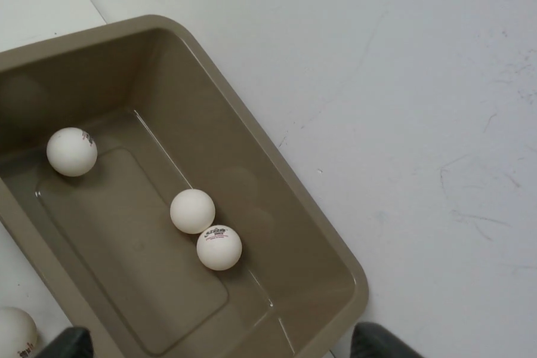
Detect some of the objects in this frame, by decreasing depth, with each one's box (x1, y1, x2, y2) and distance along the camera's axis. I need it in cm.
white ping pong ball: [170, 189, 215, 234]; 46.9 cm
white ping pong ball: [196, 225, 242, 271]; 46.3 cm
white ping pong ball: [47, 128, 97, 177]; 43.5 cm

